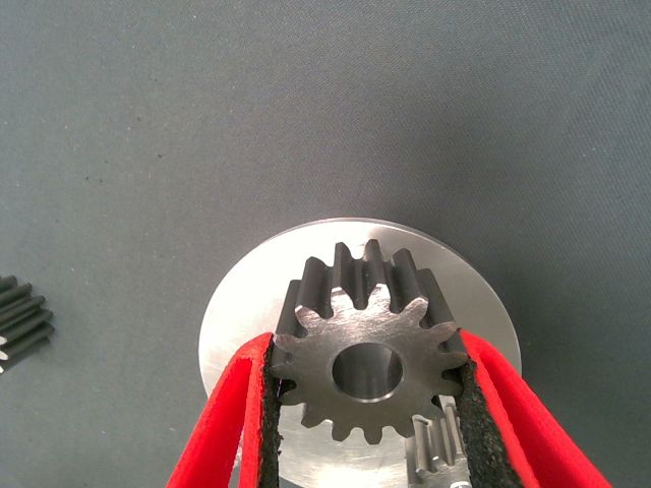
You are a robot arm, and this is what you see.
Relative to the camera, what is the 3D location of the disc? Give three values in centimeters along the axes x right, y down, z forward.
-3.6, 2.5, 16.3
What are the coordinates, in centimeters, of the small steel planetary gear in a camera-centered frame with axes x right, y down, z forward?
1.2, 1.5, 7.7
